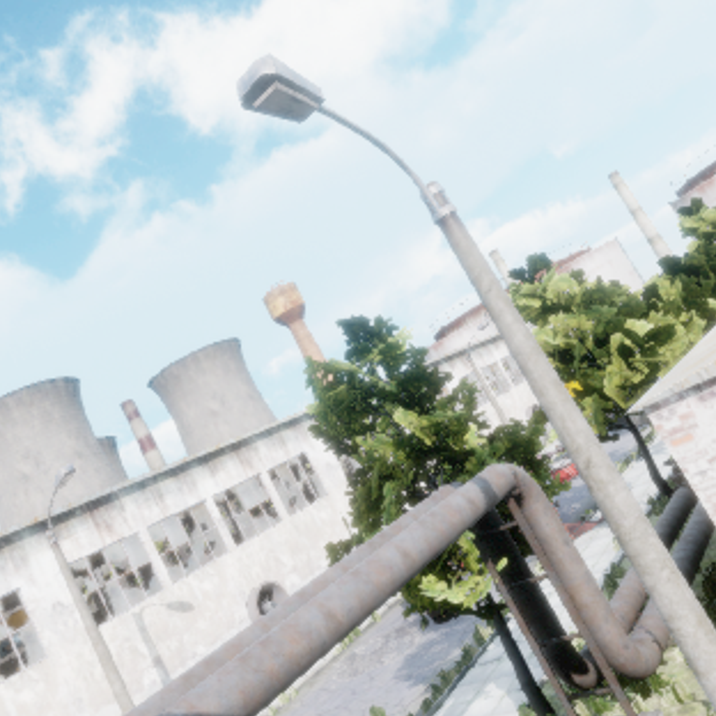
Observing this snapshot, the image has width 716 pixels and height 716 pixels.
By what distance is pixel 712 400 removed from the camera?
45.6 feet

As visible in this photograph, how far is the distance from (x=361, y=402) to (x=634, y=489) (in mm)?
20130

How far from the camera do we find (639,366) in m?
26.2

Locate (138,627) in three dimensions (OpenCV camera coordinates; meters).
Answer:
(-8.64, 10.56, 27.66)

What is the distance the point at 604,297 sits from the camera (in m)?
27.6

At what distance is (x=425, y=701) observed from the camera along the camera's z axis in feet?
62.9

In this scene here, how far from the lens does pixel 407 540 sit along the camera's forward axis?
34.0ft

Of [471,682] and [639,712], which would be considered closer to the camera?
[639,712]

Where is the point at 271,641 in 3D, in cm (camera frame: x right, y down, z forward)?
(-97, 307, 784)

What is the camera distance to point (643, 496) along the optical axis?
3055 centimetres

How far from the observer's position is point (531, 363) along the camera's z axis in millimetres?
8308

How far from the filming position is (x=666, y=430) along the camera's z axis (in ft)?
47.1

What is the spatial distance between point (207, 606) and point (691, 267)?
30.5m

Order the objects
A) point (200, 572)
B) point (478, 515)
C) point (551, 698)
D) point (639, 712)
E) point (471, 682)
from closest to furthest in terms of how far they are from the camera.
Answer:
point (478, 515)
point (639, 712)
point (551, 698)
point (471, 682)
point (200, 572)

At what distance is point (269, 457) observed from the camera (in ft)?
123

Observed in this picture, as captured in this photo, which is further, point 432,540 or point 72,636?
point 72,636

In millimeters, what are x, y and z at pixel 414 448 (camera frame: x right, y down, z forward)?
(1092, 1983, 16033)

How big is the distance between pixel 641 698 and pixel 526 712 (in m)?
2.50

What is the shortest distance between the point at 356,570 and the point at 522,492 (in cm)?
477

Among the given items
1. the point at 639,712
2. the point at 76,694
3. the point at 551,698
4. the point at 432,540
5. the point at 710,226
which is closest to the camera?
the point at 432,540

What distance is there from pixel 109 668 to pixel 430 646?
10382 millimetres

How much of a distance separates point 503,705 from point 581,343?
14.2 metres

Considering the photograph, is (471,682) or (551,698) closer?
(551,698)
